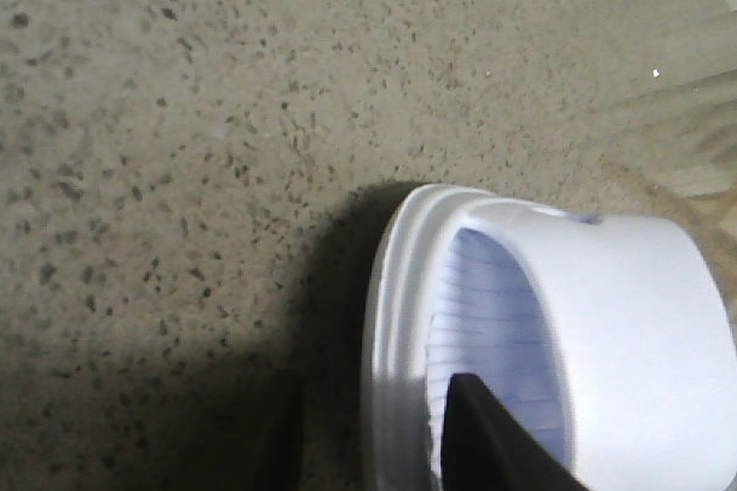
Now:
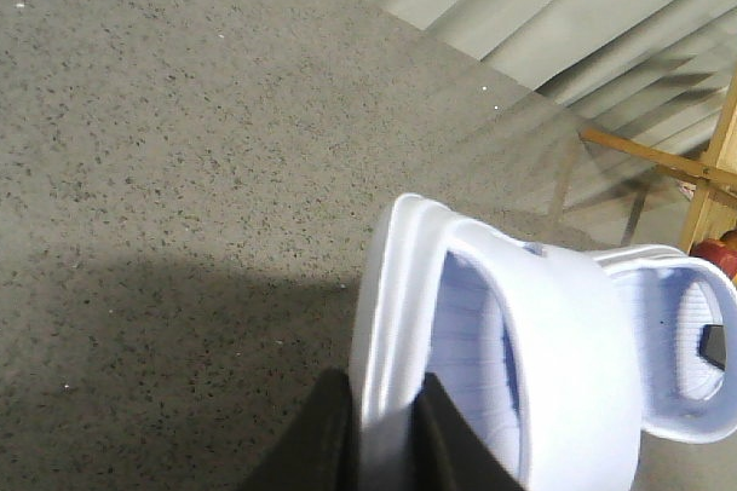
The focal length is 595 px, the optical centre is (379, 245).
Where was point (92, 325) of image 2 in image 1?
hidden
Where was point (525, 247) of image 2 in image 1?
moved
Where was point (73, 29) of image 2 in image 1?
out of view
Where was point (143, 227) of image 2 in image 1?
[493, 139]
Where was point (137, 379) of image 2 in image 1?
hidden
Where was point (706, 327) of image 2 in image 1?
out of view
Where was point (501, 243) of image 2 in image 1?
moved
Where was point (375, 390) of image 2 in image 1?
moved
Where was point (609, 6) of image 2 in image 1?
out of view
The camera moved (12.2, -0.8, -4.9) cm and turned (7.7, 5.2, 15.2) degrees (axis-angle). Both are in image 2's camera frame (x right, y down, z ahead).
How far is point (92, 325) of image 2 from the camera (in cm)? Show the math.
Match in image 1: hidden, so can't triangulate
Estimated depth: about 23.7 cm
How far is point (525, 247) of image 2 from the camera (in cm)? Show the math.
Match in image 1: it moved, so can't triangulate
Estimated depth: about 17.2 cm
